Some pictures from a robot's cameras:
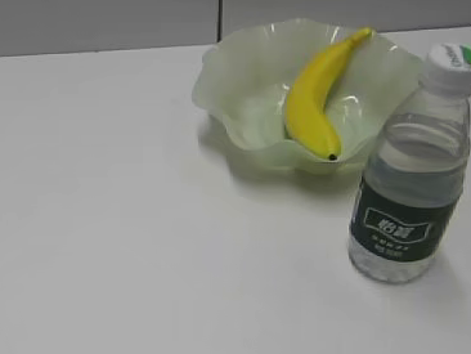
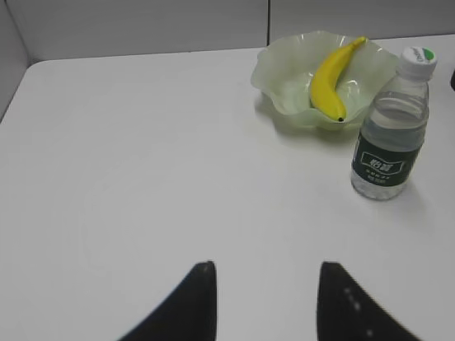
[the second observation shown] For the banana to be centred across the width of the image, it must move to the left.
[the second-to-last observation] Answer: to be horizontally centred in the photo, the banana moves left.
